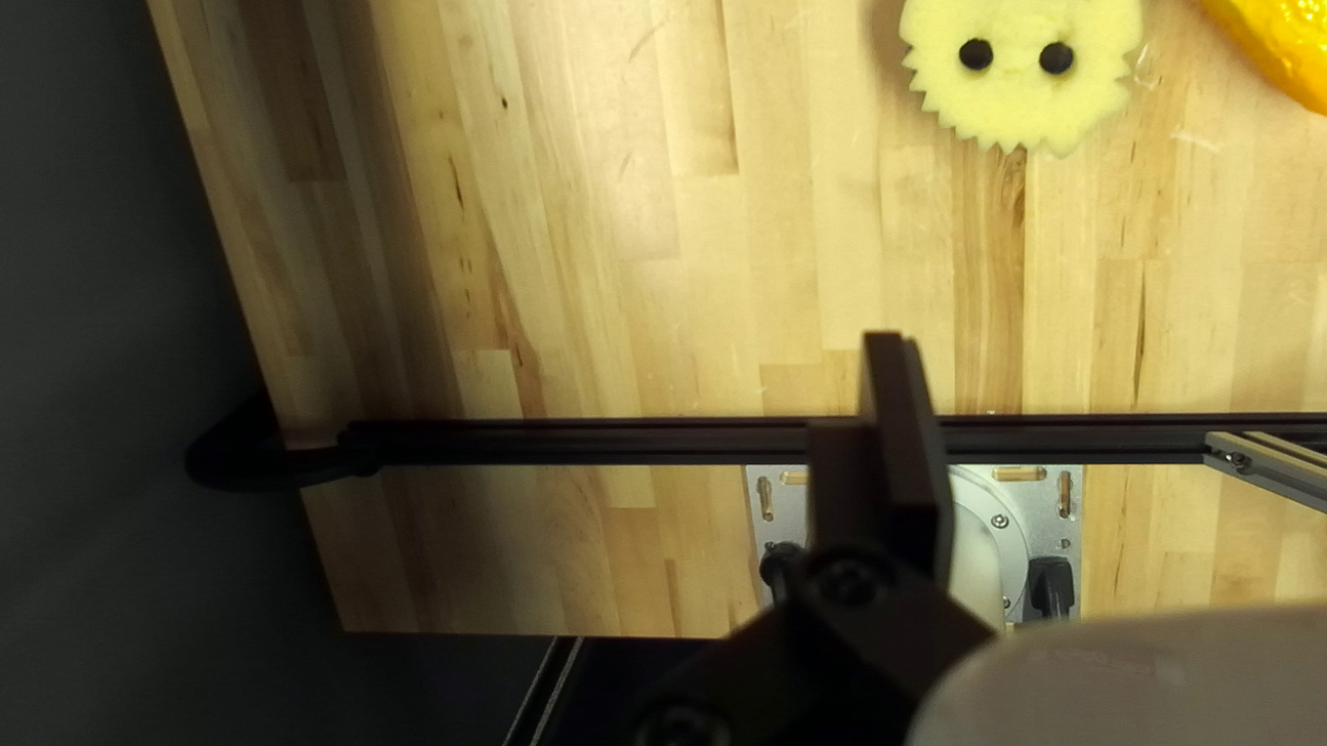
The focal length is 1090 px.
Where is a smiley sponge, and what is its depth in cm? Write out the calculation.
Position in the image: (1021, 11)
Edge pixels: (905, 4), (1125, 54)
Size in pixels = sqrt((1125 - 905)^2 + (54 - 4)^2) = 226 px
Physical size ≈ 9.6 cm
Distance from the camera = focal length * physical size / size in pixels = 1090 * 9.6 / 226 = 46.3 cm
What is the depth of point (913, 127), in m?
0.528
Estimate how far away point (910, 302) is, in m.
0.568
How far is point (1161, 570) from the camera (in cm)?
61.7
